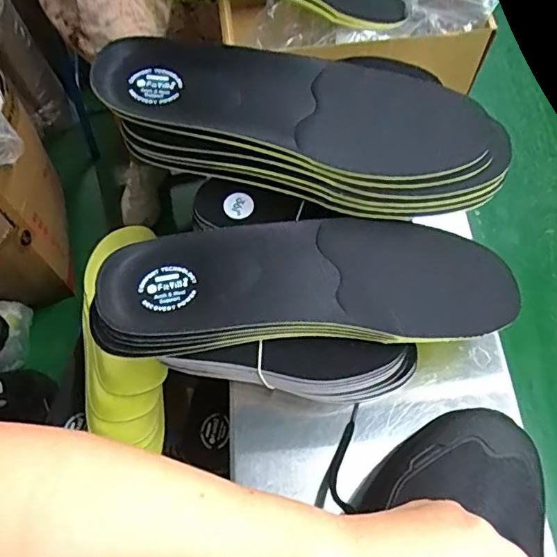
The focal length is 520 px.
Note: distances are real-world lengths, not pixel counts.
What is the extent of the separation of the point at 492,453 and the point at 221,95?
330 millimetres

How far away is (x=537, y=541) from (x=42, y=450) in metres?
0.31

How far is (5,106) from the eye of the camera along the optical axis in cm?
96.9

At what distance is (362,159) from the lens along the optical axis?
1.314 ft

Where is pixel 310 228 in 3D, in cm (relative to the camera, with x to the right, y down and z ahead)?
(2.5, -3.9, 40.1)

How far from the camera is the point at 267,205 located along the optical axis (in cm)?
46.8

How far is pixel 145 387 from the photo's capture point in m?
0.56

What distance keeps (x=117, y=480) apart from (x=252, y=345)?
0.18m

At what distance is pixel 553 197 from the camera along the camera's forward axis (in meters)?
0.56

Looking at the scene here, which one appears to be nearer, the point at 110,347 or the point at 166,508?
the point at 166,508

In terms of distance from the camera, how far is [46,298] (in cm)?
128.1

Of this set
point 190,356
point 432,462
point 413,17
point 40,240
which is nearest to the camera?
point 432,462

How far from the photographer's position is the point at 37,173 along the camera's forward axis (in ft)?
3.71

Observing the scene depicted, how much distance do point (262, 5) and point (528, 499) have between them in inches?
21.85

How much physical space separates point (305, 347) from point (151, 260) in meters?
0.13

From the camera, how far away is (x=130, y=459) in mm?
234

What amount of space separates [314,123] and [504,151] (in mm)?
158

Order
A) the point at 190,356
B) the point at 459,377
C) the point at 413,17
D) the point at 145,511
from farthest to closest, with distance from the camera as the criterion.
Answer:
the point at 413,17
the point at 459,377
the point at 190,356
the point at 145,511

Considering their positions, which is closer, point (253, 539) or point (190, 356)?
point (253, 539)

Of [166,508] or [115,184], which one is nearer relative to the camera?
[166,508]

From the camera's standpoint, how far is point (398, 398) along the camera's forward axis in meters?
0.43

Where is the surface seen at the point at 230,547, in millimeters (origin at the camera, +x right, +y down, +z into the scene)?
(-20, 116, 222)

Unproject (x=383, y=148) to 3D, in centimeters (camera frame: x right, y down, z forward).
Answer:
(8.2, -10.2, 40.7)
